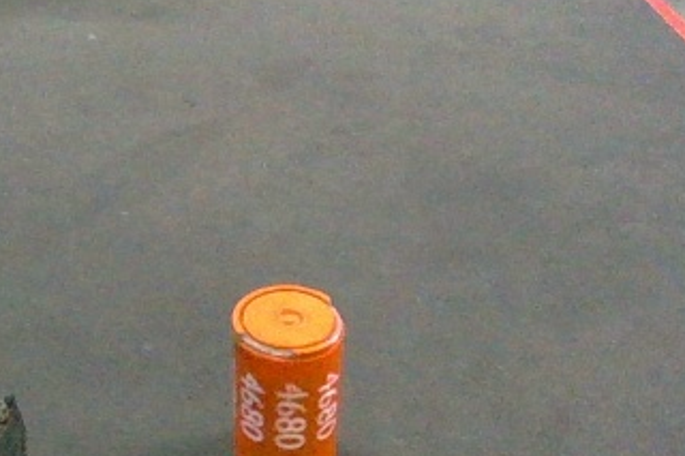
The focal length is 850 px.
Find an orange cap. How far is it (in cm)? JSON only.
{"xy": [290, 388], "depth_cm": 33.5}
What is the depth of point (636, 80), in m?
0.847
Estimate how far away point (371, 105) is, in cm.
77.1
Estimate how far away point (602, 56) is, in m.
0.903
